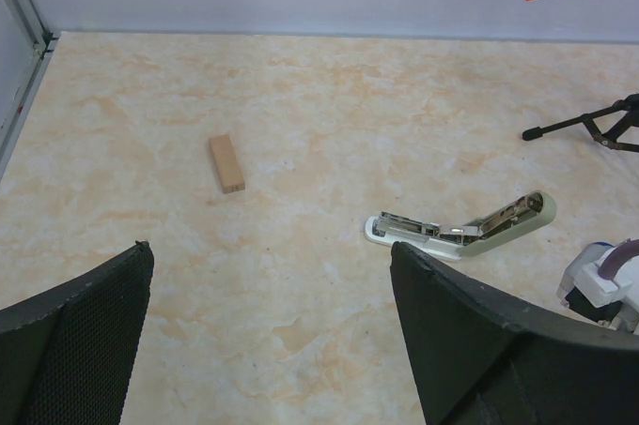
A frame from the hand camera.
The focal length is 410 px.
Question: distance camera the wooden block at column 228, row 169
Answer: 465 mm.

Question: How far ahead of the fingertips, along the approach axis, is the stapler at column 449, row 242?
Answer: 150 mm.

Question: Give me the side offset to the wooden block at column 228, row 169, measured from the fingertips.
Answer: 51 mm left.

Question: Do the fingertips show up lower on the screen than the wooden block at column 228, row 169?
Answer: Yes.

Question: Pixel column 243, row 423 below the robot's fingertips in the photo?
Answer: Yes.

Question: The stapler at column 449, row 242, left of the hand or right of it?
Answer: Right.

